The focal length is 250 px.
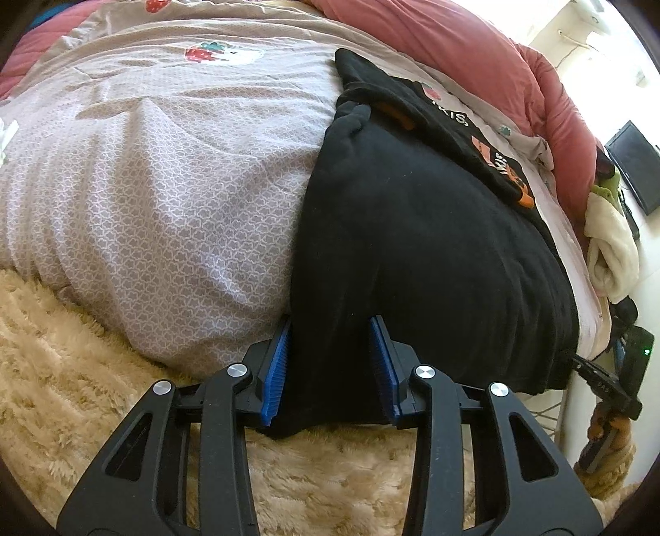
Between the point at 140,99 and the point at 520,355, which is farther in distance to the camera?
the point at 520,355

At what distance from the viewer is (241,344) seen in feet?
0.318

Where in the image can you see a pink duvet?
(454, 41)

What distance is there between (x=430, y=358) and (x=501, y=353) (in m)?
0.081

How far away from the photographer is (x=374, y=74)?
0.253m

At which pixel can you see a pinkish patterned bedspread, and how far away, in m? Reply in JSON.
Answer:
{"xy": [164, 185], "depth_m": 0.088}

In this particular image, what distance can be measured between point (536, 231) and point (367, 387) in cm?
37.1

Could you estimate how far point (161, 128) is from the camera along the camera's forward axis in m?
0.100

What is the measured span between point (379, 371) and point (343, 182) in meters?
0.088

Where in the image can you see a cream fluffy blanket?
[83, 391]

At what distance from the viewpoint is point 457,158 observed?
241 mm

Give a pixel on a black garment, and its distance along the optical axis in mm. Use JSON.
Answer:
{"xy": [412, 247], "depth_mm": 131}

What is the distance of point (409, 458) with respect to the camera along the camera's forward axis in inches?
5.39

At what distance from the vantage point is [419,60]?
466mm

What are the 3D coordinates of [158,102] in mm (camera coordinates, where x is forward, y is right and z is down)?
(108, -107, -101)

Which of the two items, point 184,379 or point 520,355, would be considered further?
point 520,355

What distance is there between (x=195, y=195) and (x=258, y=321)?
0.059m

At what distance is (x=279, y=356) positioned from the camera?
85 millimetres

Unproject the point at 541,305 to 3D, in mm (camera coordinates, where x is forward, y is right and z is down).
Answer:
(190, 216, 43)

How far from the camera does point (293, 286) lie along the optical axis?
10.3 centimetres

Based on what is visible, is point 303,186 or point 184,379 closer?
point 184,379
